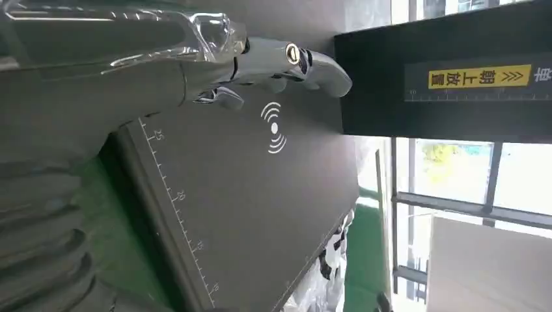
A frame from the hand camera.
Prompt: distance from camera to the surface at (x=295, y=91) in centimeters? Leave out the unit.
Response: 32.0

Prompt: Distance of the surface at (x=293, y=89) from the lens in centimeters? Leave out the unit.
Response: 31.8

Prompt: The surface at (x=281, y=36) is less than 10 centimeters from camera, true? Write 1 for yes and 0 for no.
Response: 0

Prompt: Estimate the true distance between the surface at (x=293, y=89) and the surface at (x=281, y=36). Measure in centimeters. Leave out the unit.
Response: 5.8

